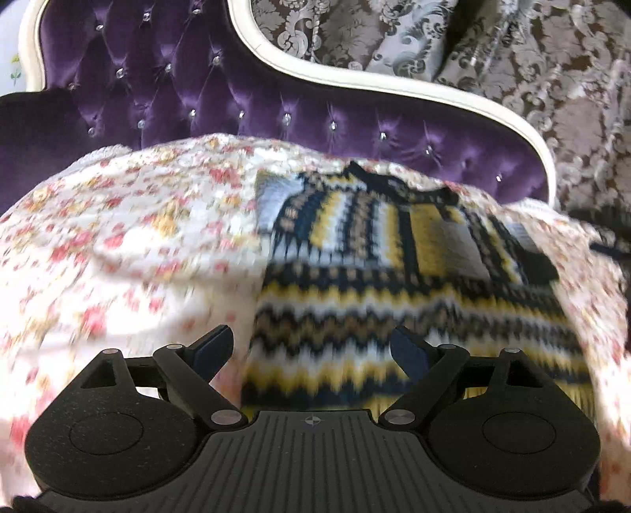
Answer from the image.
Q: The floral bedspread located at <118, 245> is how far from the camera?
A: 0.22 m
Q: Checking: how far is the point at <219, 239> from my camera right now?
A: 0.27 m
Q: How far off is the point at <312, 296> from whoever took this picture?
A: 0.22 m
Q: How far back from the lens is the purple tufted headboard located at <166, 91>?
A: 0.43 m
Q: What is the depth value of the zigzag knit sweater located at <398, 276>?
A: 0.25 m
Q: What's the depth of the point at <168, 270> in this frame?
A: 0.22 m
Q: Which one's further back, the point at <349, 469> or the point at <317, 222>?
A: The point at <317, 222>
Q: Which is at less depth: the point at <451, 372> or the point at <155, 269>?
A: The point at <451, 372>
